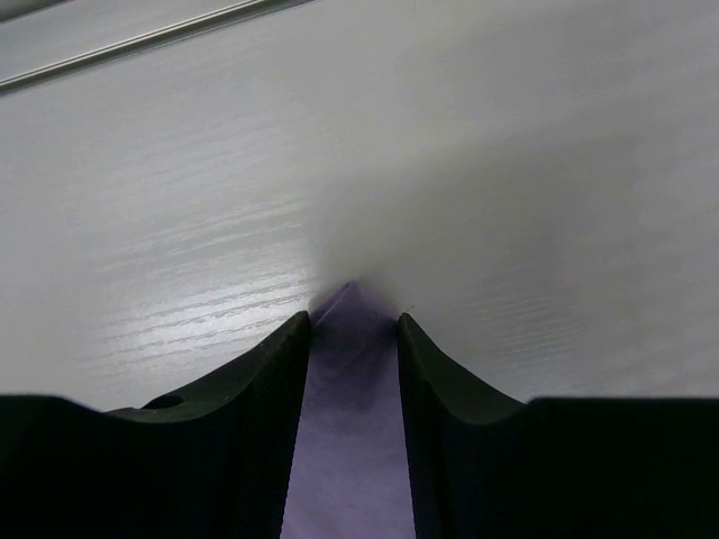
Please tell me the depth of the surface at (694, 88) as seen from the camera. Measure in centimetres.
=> 13.9
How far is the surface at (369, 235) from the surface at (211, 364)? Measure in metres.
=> 0.073
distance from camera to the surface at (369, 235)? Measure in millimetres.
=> 149
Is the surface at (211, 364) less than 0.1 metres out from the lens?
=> No
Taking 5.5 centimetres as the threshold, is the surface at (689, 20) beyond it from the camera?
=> Yes
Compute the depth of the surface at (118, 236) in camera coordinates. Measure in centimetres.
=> 15.4
